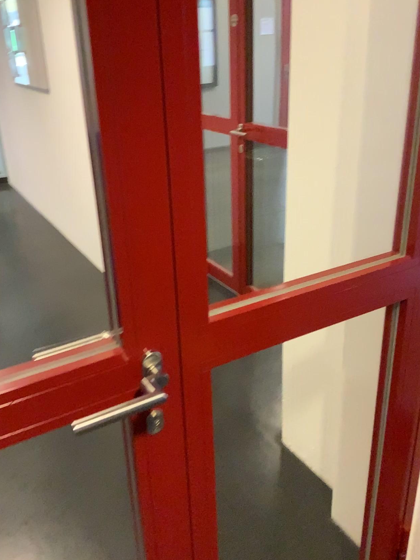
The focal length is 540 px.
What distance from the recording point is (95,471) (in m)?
2.11

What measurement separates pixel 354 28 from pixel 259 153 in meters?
1.73

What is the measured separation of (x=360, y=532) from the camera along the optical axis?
1.52 meters

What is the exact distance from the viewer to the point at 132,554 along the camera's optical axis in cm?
176

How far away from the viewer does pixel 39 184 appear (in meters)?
4.64

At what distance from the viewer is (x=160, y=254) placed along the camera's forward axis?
0.80 m

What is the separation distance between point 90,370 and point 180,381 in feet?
0.53

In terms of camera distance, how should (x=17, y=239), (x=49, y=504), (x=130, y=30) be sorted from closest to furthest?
(x=130, y=30)
(x=49, y=504)
(x=17, y=239)

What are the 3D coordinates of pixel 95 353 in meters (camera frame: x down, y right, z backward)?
(0.11, -0.17, -0.82)

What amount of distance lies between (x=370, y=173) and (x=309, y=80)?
14.2 inches

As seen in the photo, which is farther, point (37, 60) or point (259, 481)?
point (37, 60)

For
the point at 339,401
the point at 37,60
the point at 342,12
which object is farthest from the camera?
the point at 37,60

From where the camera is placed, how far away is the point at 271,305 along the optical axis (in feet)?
3.09

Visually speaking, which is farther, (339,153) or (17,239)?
(17,239)

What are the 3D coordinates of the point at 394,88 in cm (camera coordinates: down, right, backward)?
(-44, 43, -122)

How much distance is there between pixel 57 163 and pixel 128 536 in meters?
3.06

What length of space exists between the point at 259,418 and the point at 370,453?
0.93 metres

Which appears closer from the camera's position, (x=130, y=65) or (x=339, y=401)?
(x=130, y=65)

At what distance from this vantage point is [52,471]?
212 cm

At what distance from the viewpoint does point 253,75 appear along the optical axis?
278cm

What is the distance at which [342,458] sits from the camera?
173 cm

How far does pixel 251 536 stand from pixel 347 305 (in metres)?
1.11

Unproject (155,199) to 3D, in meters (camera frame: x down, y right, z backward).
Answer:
(-0.11, -0.08, -0.76)
